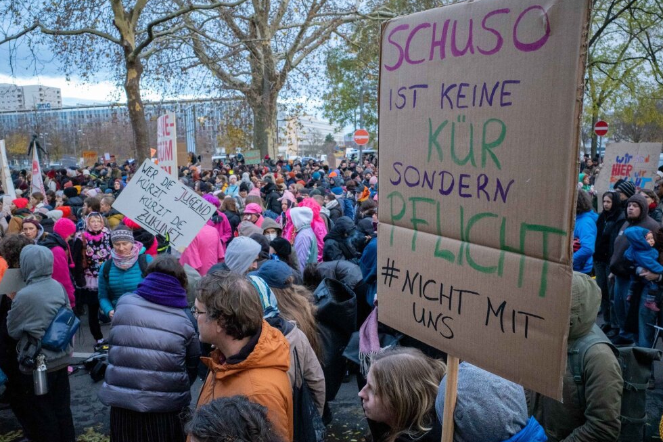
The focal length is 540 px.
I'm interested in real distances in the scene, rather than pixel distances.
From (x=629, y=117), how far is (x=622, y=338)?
27.1 metres

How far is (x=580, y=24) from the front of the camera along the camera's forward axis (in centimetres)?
136

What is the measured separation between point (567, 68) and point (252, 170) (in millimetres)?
19201

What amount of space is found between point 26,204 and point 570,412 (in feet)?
31.5

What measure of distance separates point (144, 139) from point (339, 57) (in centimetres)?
2719

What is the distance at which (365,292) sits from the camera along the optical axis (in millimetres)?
5149

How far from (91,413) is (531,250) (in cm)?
479

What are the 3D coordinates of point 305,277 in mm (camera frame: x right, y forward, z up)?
(-234, 4874, -512)

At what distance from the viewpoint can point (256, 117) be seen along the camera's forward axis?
26.0 metres

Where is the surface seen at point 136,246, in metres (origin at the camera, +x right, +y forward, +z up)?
(-1.92, 5.40, -0.25)

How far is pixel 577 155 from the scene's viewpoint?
1402 millimetres

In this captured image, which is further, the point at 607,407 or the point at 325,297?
the point at 325,297

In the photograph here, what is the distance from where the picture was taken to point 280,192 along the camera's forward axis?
464 inches

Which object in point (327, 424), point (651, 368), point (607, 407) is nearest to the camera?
point (607, 407)

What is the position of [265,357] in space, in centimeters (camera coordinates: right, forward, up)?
(-30, 244, -62)

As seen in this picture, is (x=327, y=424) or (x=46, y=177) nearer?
(x=327, y=424)

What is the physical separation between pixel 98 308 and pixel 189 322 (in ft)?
13.6

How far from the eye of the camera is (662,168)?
15445 mm

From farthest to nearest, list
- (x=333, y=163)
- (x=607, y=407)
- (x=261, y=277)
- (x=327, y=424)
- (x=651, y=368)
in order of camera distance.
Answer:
(x=333, y=163) → (x=327, y=424) → (x=261, y=277) → (x=651, y=368) → (x=607, y=407)

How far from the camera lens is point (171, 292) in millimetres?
3238

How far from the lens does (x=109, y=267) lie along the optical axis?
17.2 feet

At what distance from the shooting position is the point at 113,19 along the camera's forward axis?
1380cm

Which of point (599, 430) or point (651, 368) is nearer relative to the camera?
point (599, 430)
